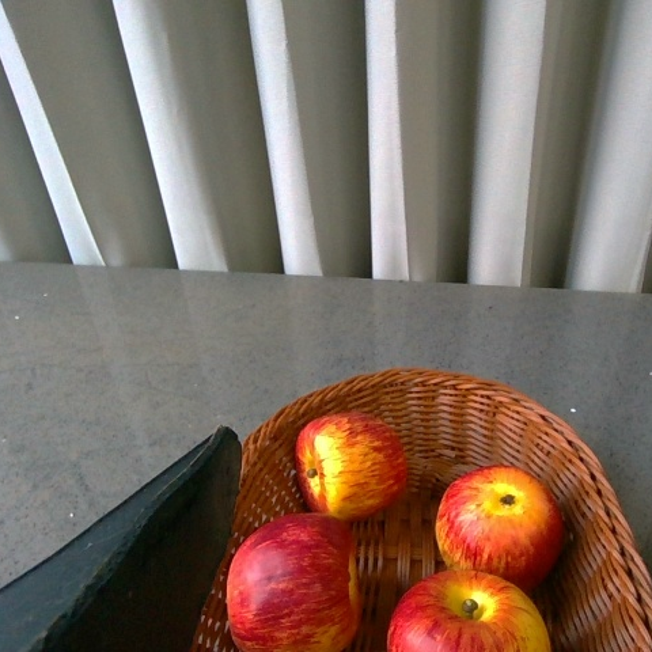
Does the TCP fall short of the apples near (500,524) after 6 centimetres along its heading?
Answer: yes
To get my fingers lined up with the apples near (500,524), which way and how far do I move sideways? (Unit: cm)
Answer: 4.1 centimetres right
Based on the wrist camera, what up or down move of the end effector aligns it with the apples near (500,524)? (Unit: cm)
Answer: 15.4 centimetres down
